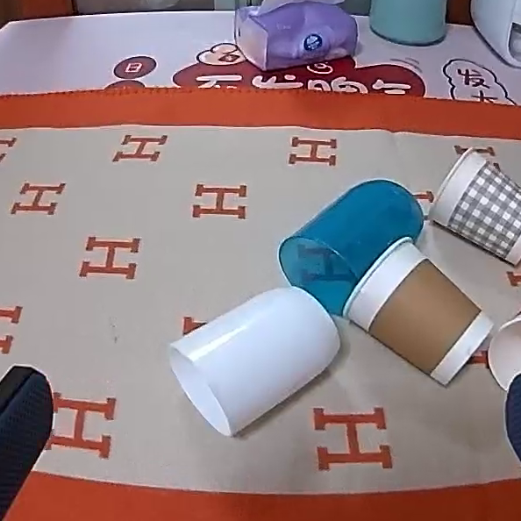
In the camera image, which one lacks the other on its left side: the blue plastic cup at (351, 240) or the white plastic cup at (252, 359)? the white plastic cup
If the gripper drifted off the white plastic cup at (252, 359) and ended up over the grey checked paper cup at (492, 208), which way did it drift, right or left? right
In a mirrored, selfie-style preview of this shot, which way from the purple tissue pack at (298, 33) is the grey checked paper cup at (492, 208): right or left? left
If a robot cleared objects in order of distance from the camera, farthest first, would the grey checked paper cup at (492, 208) be cleared before the purple tissue pack at (298, 33)? no
If you index the photo as a matrix with rows counted from the top, does the grey checked paper cup at (492, 208) sit in an earlier row than the purple tissue pack at (298, 33)? no
